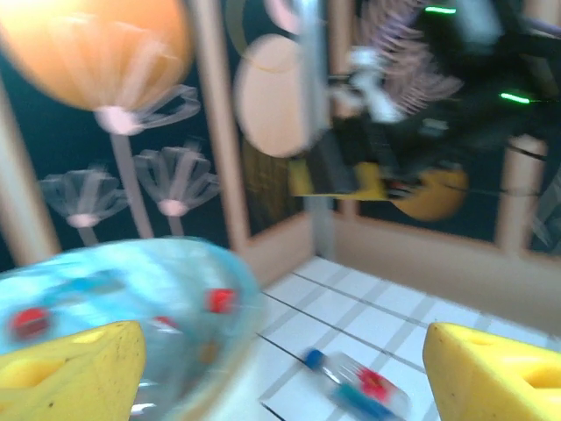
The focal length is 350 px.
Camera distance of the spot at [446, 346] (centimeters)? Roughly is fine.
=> Depth: 8cm.
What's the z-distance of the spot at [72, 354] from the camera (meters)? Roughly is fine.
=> Approximately 0.07m.
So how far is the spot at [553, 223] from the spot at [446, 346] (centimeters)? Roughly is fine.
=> Best guess: 65cm.
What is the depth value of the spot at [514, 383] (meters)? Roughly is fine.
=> Its depth is about 0.06m.
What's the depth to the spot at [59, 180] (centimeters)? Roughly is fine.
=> About 48cm from the camera.
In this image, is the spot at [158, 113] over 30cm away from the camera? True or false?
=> True
